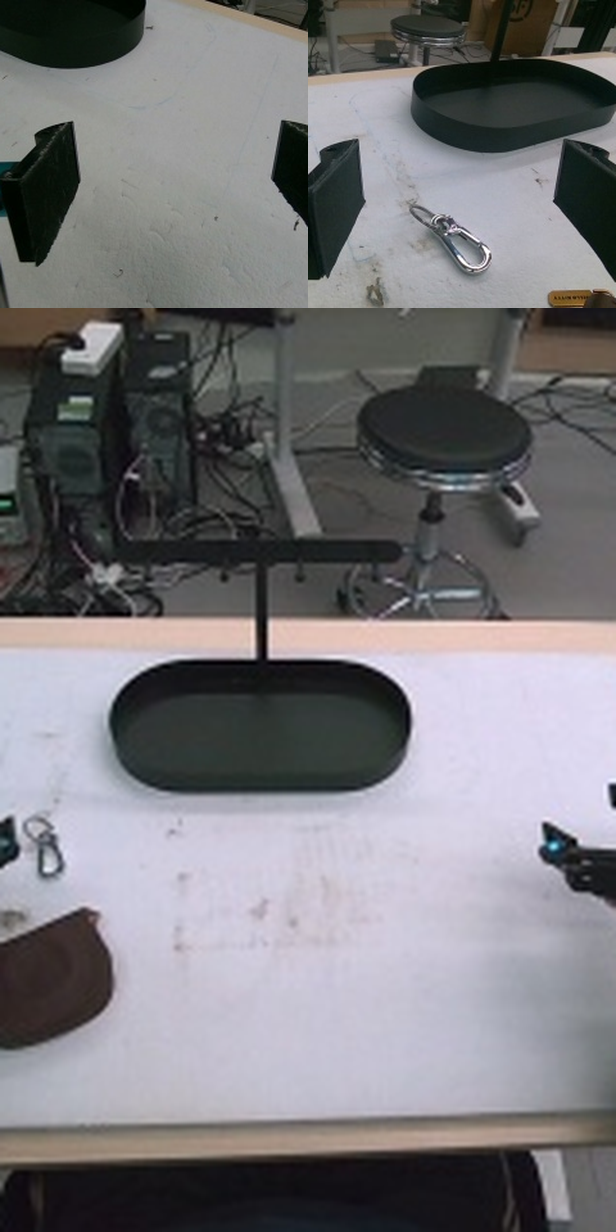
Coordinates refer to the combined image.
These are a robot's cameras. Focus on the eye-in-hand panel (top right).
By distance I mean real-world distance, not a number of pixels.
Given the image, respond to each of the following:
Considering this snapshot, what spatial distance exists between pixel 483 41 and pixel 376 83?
2770 mm

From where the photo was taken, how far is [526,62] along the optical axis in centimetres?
44.1

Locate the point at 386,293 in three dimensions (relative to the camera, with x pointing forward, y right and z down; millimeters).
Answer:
(155, -43, 80)

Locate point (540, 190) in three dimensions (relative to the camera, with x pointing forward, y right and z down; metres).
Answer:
(0.251, 0.068, 0.032)

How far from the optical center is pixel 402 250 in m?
0.179

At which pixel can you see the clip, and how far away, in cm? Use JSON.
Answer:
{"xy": [453, 236], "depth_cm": 19.5}

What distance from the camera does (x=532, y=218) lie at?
0.222 metres

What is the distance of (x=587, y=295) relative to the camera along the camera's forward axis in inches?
6.96

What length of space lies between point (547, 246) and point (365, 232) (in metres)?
0.128

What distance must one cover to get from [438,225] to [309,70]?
6.068 feet

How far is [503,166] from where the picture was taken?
0.269m

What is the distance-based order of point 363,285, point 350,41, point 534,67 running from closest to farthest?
point 363,285 → point 534,67 → point 350,41

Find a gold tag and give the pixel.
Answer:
(574, 297)

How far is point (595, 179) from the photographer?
0.281ft

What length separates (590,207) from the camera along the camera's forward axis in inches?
3.45

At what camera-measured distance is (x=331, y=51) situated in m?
1.582

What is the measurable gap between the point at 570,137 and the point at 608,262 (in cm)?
27.0

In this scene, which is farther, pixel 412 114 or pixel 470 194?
pixel 412 114

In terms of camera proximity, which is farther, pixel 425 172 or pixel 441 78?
pixel 441 78
